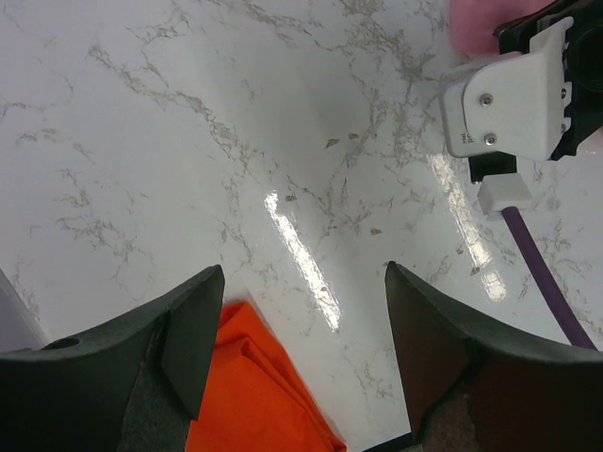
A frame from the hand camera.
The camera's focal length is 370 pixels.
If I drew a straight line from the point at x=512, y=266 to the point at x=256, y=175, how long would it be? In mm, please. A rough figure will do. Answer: Approx. 258 millimetres.
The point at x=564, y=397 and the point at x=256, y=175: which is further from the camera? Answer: The point at x=256, y=175.
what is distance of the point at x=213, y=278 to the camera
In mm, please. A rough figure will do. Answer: Approx. 134 millimetres.
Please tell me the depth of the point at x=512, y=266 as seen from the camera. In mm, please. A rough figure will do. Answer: Approx. 353 millimetres.
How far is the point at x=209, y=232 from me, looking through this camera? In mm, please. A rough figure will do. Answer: Approx. 351 millimetres.
